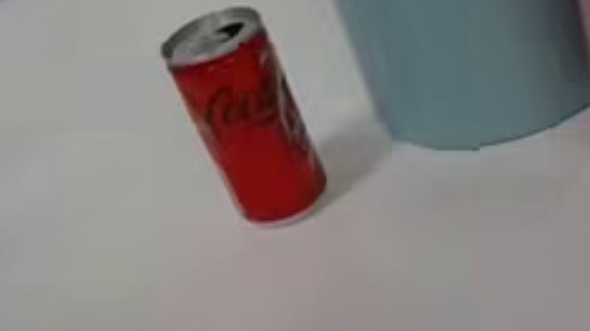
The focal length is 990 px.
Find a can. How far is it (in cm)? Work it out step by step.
Position in the image: (232, 78)
Edge pixels: (201, 19), (299, 214)
Span in the image = sqrt((299 - 201)^2 + (214 - 19)^2) = 218 px
Physical span: about 11.0 cm
Depth = focal length * physical span / span in the image = 990 * 11.0 / 218 = 50.0 cm
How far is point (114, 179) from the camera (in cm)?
61.7
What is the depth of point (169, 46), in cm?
48.5
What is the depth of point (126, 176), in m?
0.616
